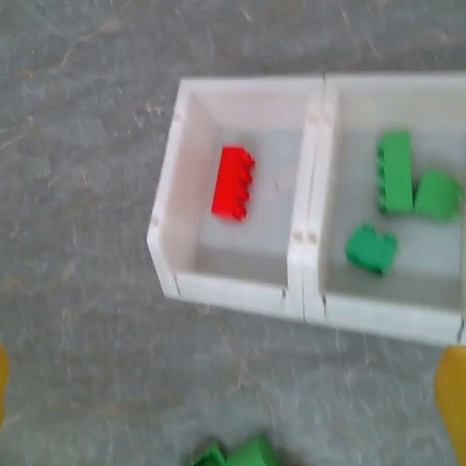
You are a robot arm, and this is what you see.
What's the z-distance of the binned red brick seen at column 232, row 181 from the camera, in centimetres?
about 37.2 cm
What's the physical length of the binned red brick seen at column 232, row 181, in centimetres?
about 6.6 cm
